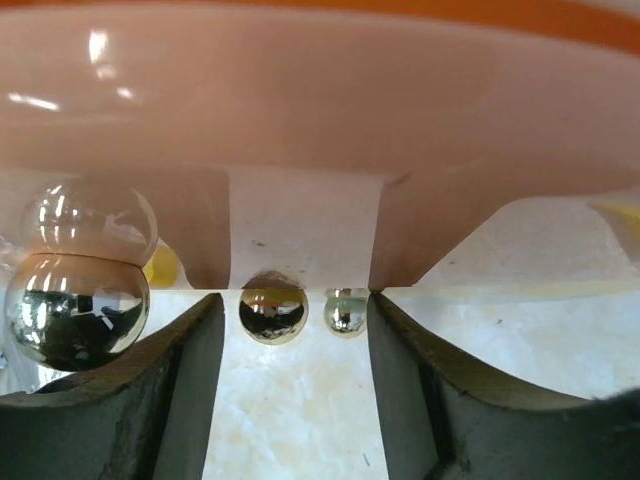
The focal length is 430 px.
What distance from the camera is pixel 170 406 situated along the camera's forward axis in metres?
0.087

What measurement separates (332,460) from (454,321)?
0.111m

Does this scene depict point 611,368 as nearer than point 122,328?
No

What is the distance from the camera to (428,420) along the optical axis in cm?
8.0

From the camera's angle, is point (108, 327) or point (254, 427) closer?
point (108, 327)

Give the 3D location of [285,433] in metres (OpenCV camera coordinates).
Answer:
(-0.022, 0.123, 0.274)

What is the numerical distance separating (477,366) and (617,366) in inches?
6.93

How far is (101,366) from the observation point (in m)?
0.081

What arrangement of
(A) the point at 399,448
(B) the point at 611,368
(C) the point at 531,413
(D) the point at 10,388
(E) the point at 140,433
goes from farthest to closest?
(D) the point at 10,388, (B) the point at 611,368, (A) the point at 399,448, (E) the point at 140,433, (C) the point at 531,413

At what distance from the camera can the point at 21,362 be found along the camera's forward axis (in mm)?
375

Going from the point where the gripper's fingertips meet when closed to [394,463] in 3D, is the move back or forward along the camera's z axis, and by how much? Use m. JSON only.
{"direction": "back", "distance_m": 0.039}

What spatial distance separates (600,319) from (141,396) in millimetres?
229

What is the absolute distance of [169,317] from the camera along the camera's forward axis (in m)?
0.325

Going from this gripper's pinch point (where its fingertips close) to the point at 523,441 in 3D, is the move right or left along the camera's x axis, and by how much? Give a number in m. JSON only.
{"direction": "right", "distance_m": 0.031}

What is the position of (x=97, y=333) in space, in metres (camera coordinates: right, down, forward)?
(-0.041, 0.017, 0.079)

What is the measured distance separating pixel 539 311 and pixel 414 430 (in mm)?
173

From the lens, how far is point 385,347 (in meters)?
0.121

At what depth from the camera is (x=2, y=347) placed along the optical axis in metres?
0.392

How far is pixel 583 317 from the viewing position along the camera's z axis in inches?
8.84

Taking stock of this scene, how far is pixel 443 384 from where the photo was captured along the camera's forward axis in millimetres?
77

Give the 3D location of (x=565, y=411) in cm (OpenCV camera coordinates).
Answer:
(2.4, 1.6, 4.2)

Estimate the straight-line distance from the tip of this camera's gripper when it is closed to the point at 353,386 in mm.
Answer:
136

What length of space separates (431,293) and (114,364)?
20.1cm

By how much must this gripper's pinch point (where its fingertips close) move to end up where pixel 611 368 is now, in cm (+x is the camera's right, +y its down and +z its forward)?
(15.3, 4.2, 6.7)

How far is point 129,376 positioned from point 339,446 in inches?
8.34

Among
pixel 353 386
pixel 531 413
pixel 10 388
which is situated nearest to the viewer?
pixel 531 413

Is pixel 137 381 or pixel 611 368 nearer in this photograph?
pixel 137 381
